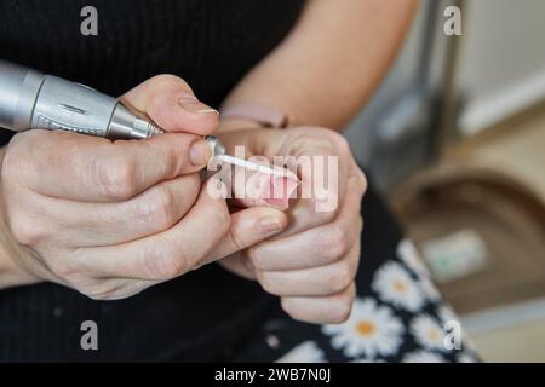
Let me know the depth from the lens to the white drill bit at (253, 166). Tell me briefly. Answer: The camera is 40.0cm from the white drill bit at (253, 166).
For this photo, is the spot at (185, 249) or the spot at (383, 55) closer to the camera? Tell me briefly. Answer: That would be the spot at (185, 249).
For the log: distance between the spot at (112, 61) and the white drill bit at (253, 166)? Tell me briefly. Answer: The distance is about 7.6cm.
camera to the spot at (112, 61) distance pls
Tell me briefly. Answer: It's roughly 42.6cm from the lens.
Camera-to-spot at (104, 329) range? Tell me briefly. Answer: Close to 46.6cm.
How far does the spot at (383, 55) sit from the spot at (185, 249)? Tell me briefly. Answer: I'd say 19.1cm.
